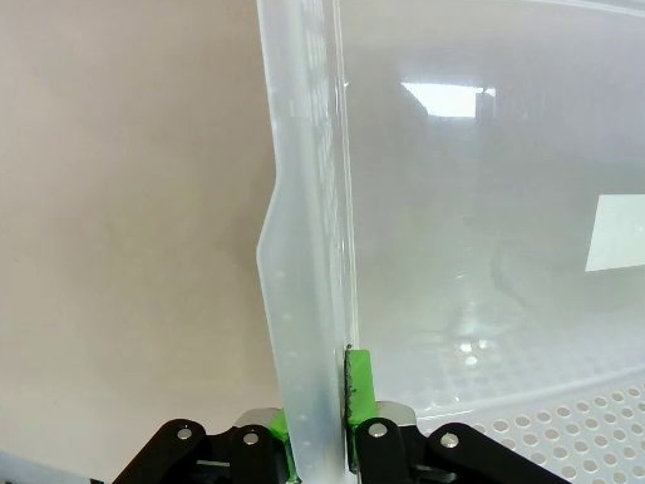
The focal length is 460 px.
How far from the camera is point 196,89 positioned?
172 millimetres

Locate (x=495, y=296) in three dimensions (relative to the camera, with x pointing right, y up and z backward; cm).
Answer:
(8.1, -2.6, -20.4)

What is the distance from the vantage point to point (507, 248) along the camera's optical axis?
191mm

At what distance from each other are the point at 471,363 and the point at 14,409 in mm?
342

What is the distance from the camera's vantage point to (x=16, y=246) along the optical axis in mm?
215

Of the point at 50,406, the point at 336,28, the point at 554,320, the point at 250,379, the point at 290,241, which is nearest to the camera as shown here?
the point at 290,241

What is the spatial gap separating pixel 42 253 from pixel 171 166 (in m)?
0.100

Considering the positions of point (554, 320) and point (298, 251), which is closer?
point (298, 251)

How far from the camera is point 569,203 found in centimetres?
17.9

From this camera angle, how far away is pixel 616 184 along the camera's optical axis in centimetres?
17.4

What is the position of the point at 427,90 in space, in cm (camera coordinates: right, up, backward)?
(3.9, 5.7, -16.1)

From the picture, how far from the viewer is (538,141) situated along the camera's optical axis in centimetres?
16.7

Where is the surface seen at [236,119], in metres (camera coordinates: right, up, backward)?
(-0.035, 0.049, -0.177)

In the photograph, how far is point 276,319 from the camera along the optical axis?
3.80 inches

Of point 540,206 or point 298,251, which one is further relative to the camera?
point 540,206

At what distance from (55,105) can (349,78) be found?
0.133 metres

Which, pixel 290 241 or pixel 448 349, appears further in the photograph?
pixel 448 349

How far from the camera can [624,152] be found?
167mm

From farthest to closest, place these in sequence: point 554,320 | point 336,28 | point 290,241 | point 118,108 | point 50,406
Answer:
1. point 50,406
2. point 554,320
3. point 118,108
4. point 336,28
5. point 290,241

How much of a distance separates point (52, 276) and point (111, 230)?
56mm

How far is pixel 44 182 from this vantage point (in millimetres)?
196

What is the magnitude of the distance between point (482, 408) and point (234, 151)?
181 mm

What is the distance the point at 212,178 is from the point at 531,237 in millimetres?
142
